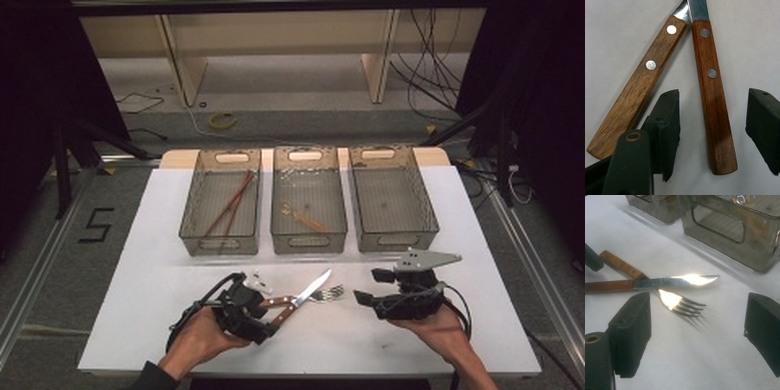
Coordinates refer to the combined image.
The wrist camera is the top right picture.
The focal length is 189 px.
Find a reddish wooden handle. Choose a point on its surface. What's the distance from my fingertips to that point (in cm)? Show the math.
Where the fingertips would meet: at (714, 103), depth ≈ 11.4 cm
Reddish wooden handle: at (712, 104), depth ≈ 11.7 cm
Ahead = object depth - fingertip depth = 11.7 - 11.4 = 0.3 cm
Right of the fingertips ≈ -0.1 cm
Down from the fingertips ≈ 0.1 cm
Total distance = sqrt(ahead^2 + right^2 + down^2) = sqrt(0.3^2 + (-0.1)^2 + 0.1^2) = 0.3 cm
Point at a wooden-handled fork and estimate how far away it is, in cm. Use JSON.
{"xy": [640, 85], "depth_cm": 11.4}
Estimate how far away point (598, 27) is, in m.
0.13
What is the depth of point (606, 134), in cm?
10.7
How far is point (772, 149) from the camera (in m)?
0.08
